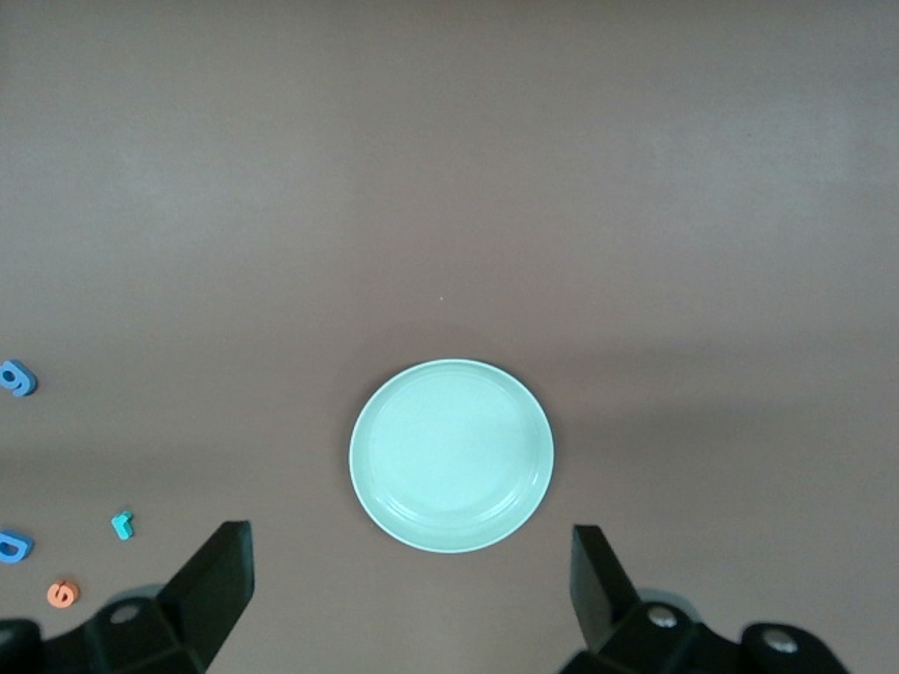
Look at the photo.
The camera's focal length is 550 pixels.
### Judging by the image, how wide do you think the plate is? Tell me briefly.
For the plate, the width is 19.7 centimeters.

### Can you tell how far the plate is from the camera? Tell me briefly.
Along the camera's viewing axis, the plate is 54.6 centimeters out.

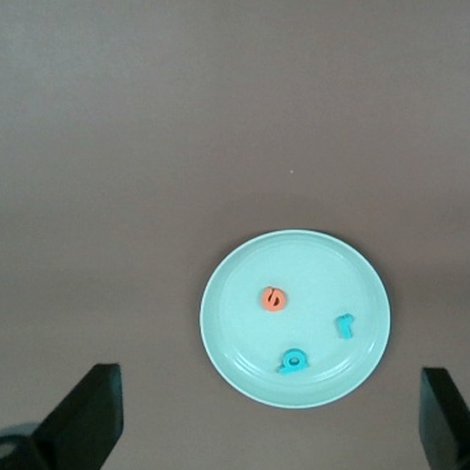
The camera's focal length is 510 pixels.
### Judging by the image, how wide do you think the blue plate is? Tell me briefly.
For the blue plate, the width is 19.8 centimeters.

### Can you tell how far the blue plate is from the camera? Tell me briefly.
Along the camera's viewing axis, the blue plate is 55.7 centimeters out.

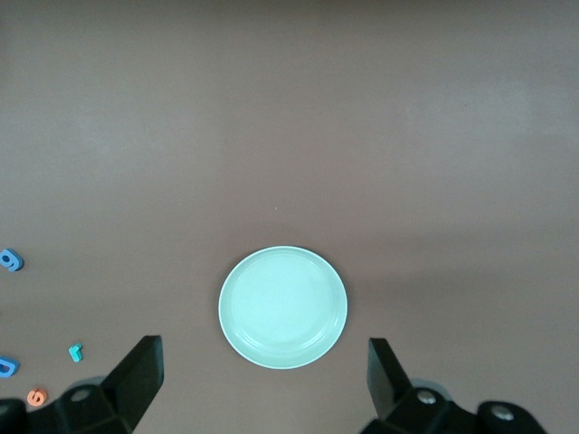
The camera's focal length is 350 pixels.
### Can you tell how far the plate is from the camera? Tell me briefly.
Along the camera's viewing axis, the plate is 55.8 centimeters out.

